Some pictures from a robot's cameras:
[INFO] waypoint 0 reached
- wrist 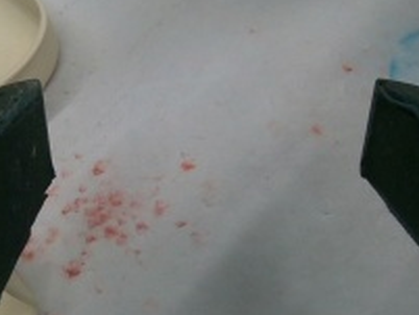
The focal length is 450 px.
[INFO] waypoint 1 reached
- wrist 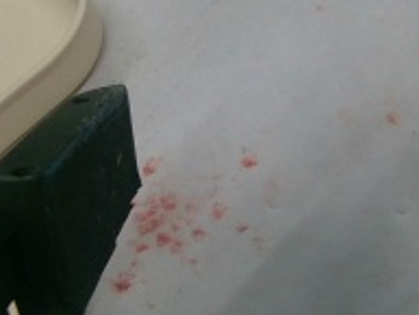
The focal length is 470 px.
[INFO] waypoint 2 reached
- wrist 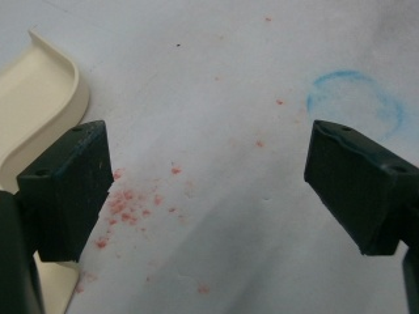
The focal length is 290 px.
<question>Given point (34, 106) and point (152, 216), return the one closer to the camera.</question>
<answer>point (152, 216)</answer>
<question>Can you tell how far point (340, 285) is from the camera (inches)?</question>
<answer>4.5 inches</answer>
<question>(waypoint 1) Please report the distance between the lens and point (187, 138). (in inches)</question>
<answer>6.2 inches</answer>
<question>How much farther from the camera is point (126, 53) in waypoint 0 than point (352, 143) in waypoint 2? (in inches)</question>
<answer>4.1 inches</answer>
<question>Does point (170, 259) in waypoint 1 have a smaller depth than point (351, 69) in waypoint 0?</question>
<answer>yep</answer>
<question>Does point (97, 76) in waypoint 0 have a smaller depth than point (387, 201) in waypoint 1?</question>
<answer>nope</answer>
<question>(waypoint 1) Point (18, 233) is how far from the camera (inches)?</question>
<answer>3.1 inches</answer>
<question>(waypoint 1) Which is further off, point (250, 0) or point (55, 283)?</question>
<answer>point (250, 0)</answer>
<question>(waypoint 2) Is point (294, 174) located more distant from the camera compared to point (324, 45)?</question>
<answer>nope</answer>
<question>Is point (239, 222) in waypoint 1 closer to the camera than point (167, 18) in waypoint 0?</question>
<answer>yep</answer>
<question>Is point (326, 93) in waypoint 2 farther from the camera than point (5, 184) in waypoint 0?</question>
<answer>yep</answer>
